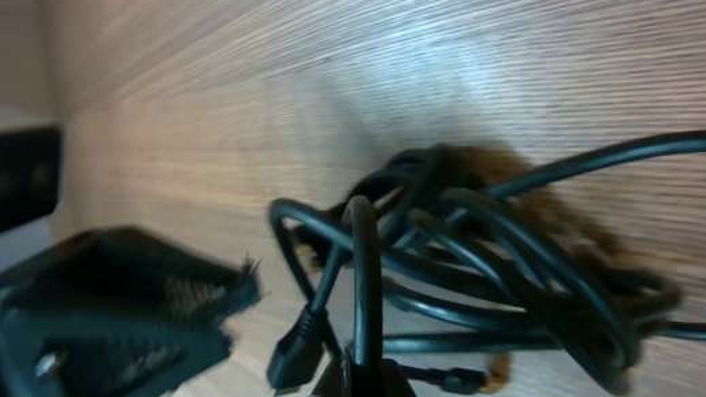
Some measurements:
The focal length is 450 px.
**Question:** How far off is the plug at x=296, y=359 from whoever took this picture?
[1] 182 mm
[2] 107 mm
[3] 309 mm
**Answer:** [1] 182 mm

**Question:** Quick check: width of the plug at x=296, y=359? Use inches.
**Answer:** 0.7 in.

